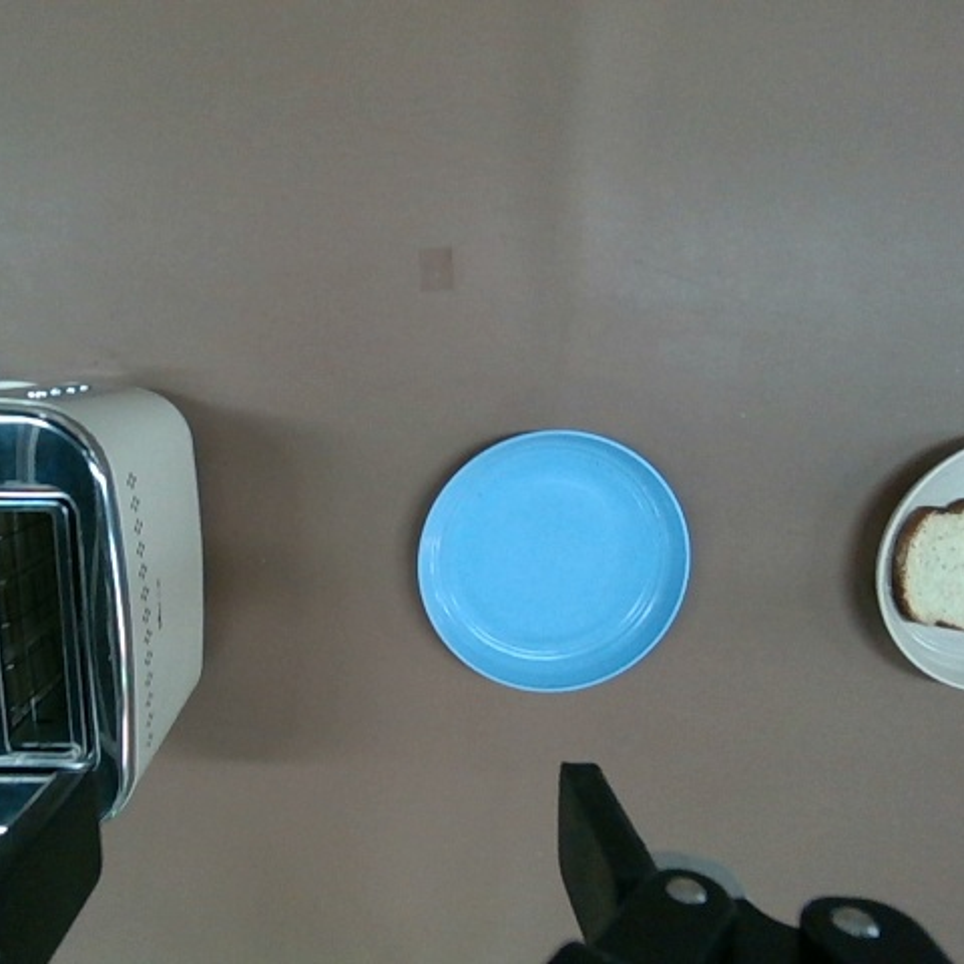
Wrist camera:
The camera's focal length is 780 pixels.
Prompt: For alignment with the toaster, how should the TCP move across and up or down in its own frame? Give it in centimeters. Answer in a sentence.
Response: Move 15.5 cm left and 4.5 cm up to align with the toaster.

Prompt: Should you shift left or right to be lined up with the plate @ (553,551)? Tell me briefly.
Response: Right!

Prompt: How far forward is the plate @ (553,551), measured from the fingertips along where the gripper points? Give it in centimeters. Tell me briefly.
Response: 41.9 cm or so.

